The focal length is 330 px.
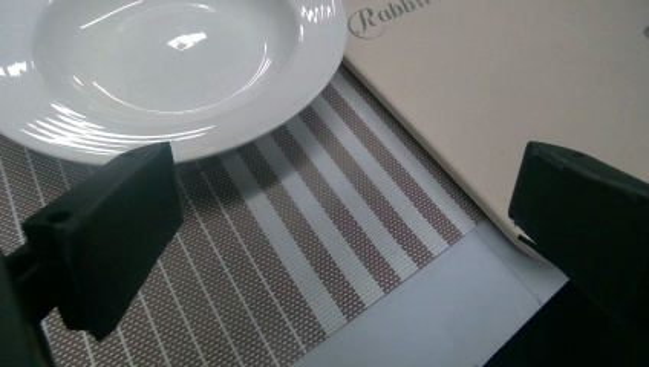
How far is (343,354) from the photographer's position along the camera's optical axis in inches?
5.83

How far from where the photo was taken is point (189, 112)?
0.197m

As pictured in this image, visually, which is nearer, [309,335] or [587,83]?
[309,335]

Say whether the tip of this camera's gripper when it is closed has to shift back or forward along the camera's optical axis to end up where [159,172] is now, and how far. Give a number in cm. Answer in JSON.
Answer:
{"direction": "back", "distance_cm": 3.1}

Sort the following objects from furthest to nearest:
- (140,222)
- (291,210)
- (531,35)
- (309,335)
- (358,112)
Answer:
(531,35), (358,112), (291,210), (309,335), (140,222)

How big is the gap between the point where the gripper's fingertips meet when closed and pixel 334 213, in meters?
0.076

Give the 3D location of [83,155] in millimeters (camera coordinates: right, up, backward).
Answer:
(-106, 13, -145)

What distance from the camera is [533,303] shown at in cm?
16.7

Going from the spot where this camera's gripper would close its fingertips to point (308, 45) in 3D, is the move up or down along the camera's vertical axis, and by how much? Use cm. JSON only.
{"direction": "up", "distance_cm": 7.9}

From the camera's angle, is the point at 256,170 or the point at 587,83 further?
the point at 587,83

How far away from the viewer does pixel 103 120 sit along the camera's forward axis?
0.174 m

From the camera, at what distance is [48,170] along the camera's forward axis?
0.177 meters

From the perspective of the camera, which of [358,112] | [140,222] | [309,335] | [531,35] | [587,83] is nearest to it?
[140,222]

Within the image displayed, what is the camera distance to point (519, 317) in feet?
0.536

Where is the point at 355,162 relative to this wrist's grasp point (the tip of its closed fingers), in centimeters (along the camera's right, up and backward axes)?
(1.4, 0.8, -9.0)

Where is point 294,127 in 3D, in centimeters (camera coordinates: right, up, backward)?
(-1.9, 3.5, -20.6)

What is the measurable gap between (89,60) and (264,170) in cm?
13.5

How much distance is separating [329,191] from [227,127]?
0.065 m

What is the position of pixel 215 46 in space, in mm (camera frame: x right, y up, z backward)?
(-74, 93, -225)

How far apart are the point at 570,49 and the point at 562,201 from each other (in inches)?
10.17

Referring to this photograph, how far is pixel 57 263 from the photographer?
5.4 cm

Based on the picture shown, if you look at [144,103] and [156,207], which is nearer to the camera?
[156,207]

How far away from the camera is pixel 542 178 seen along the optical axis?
77mm

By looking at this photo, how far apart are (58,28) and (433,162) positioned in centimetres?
24.7

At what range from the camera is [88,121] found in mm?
164

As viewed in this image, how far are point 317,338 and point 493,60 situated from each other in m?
0.228

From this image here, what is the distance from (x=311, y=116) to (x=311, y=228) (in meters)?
0.075
